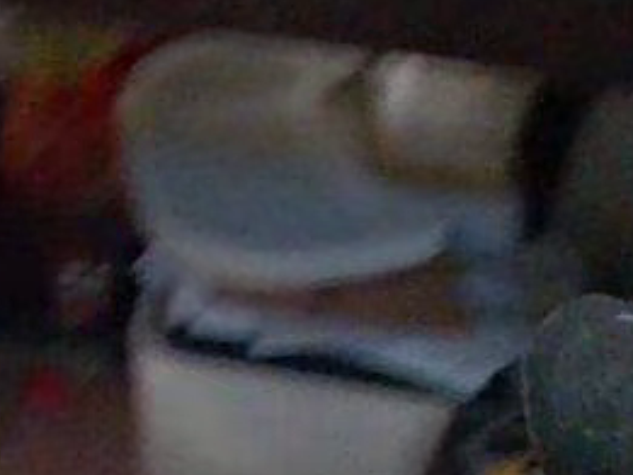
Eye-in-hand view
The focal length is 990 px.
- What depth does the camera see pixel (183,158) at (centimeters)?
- Roughly 99.7 centimeters.
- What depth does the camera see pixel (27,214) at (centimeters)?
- 104.1 centimeters or so.
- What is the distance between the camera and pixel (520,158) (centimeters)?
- Close to 105.1 centimeters.
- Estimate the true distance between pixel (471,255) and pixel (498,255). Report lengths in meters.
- Just about 0.028 meters.
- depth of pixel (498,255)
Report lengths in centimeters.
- I'd estimate 99.9 centimeters.
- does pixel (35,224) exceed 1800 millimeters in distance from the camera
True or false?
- false
